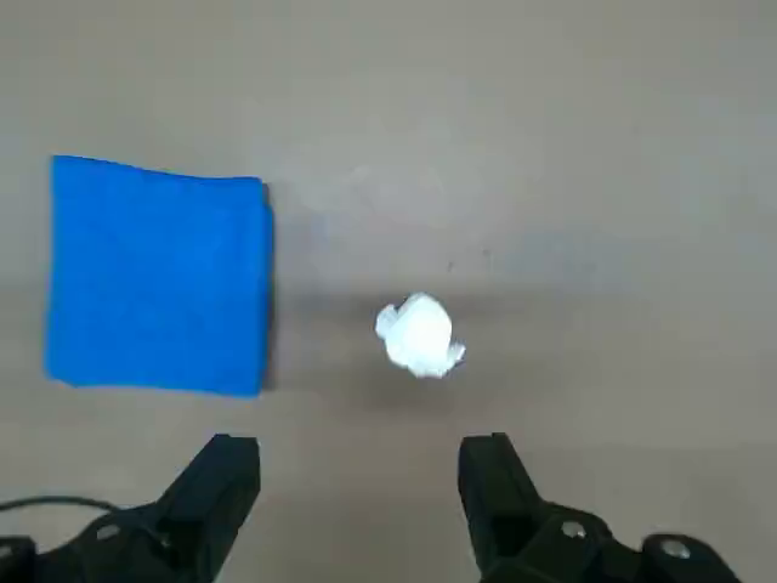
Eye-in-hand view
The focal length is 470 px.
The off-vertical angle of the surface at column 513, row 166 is 90 degrees.
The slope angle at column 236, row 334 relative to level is 4 degrees.
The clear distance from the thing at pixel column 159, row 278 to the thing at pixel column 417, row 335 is 9.1 cm.
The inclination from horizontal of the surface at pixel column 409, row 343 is 10 degrees.
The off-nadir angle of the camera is 6 degrees.
